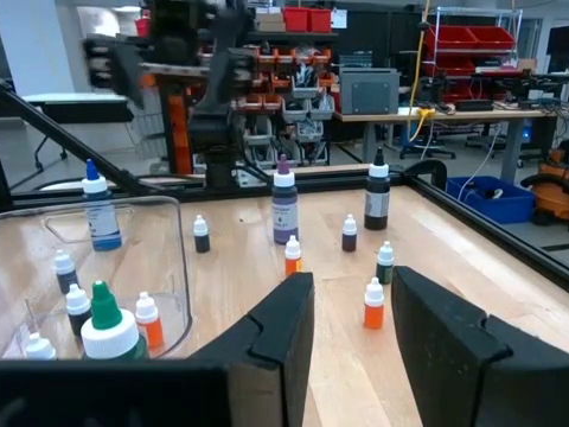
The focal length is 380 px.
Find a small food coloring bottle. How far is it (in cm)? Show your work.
Pixel: (373, 295)
Opposite edges: (373, 278), (373, 327)
Size in pixels = 327 − 278 = 49 px
Physical size ≈ 4.8 cm
Depth = focal length × physical size / size in pixels = 380 × 4.8 / 49 = 37.2 cm
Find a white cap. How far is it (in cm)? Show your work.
Pixel: (146, 312)
Opposite edges: (146, 292), (146, 323)
Size in pixels = 323 − 292 = 31 px
Physical size ≈ 2.6 cm
Depth = focal length × physical size / size in pixels = 380 × 2.6 / 31 = 31.9 cm
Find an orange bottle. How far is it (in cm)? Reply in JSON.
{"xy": [294, 262], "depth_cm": 44.0}
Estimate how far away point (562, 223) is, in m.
2.59
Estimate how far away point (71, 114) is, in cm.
301.2
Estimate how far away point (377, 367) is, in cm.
31.4
